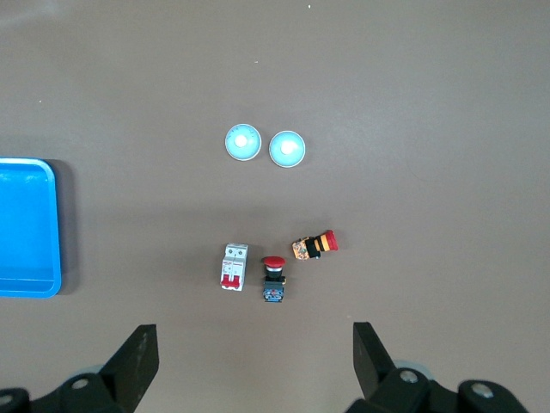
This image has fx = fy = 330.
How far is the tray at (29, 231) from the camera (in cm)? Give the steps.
Actual size ≈ 26.1 cm
Opposite edges: (30, 158), (30, 297)
Size in pixels = 297 − 158 = 139 px
Depth = focal length × actual size ÷ size in pixels = 330 × 26.1 ÷ 139 = 62.0 cm
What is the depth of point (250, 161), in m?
0.602
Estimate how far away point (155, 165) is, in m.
0.612
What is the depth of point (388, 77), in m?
0.570
